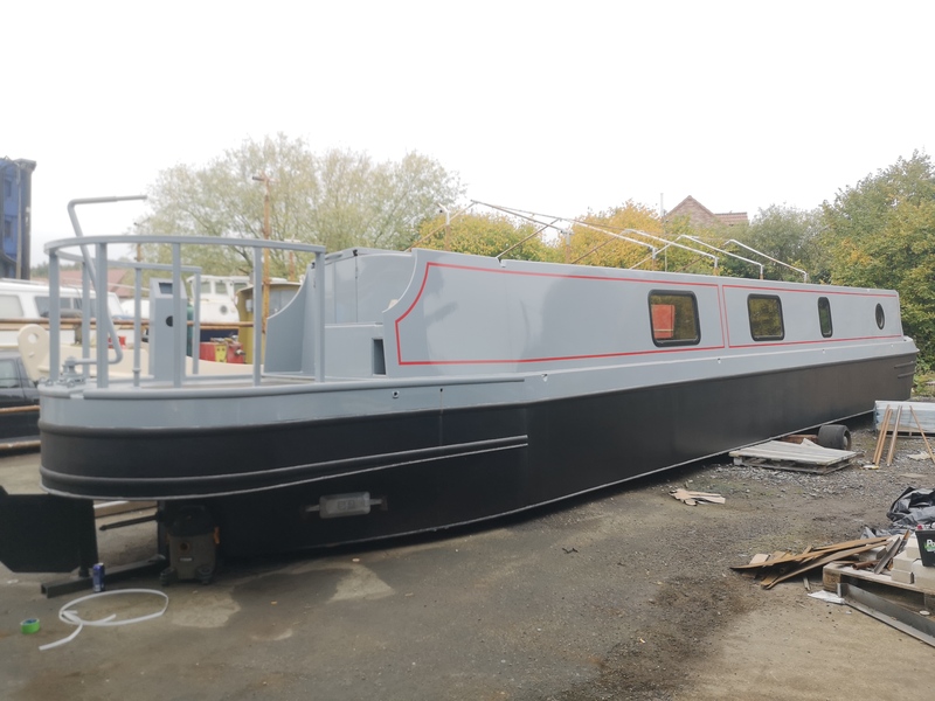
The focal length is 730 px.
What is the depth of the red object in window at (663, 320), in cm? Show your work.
Opposite edges: (663, 303), (663, 340)
Physical size: about 36.4 cm
Size in pixels = 340 - 303 = 37 px
Depth = focal length * physical size / size in pixels = 730 * 36.4 / 37 = 718.2 cm
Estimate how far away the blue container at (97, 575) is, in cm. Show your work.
Opposite edges: (98, 562), (98, 592)
Physical size: about 17.8 cm
Size in pixels = 592 - 562 = 30 px
Depth = focal length * physical size / size in pixels = 730 * 17.8 / 30 = 433.1 cm
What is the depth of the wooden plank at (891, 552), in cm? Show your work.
Opposite edges: (904, 534), (874, 573)
Physical size: about 29.9 cm
Size in pixels = sqrt((904 - 874)^2 + (573 - 534)^2) = 49 px
Depth = focal length * physical size / size in pixels = 730 * 29.9 / 49 = 445.4 cm
